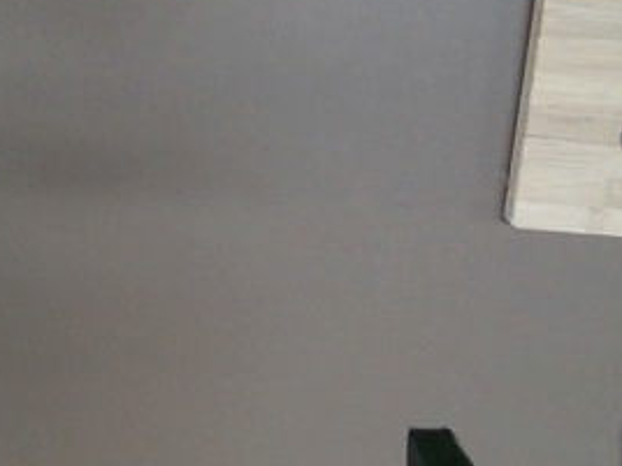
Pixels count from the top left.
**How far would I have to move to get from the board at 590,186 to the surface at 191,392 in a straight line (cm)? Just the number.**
26.9

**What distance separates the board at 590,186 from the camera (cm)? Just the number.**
53.5

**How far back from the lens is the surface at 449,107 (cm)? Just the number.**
52.7

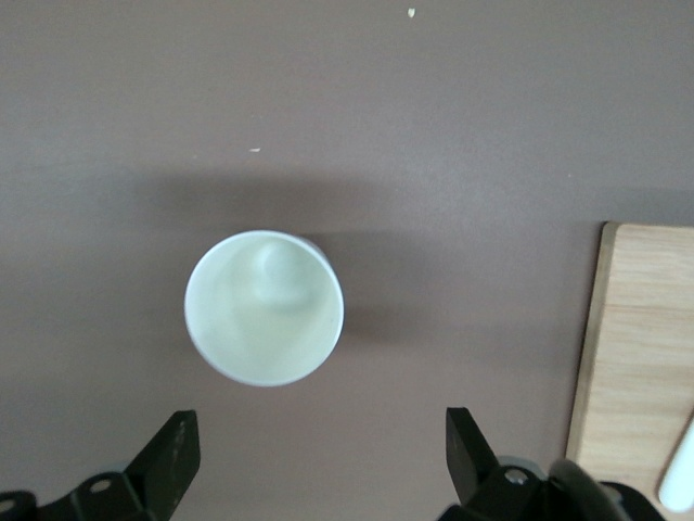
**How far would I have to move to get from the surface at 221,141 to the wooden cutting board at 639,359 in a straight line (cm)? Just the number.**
30.3

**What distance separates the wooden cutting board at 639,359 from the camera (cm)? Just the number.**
27.0

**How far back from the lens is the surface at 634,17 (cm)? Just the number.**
25.1

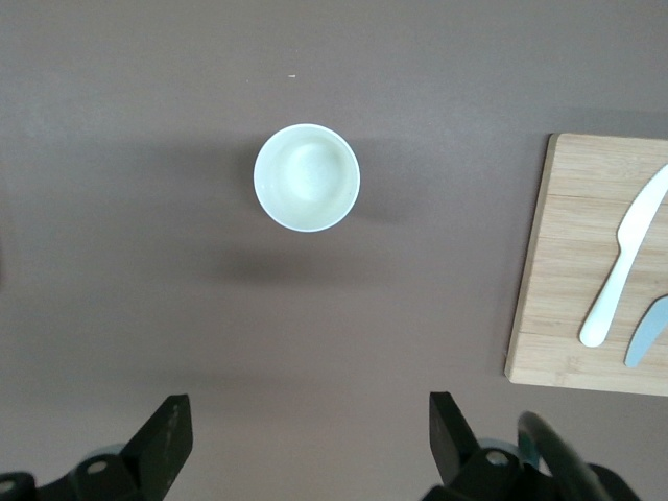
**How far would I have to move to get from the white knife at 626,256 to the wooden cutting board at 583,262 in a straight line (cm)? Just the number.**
3.6

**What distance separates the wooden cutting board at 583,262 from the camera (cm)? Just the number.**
36.1

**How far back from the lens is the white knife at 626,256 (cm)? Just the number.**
35.6

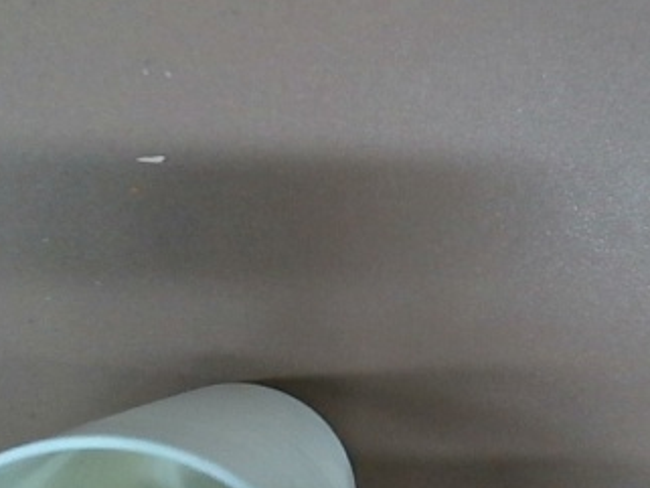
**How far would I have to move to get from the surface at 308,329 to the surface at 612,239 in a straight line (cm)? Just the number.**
7.7

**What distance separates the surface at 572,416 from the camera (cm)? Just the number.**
18.4

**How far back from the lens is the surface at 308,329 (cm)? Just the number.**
19.3

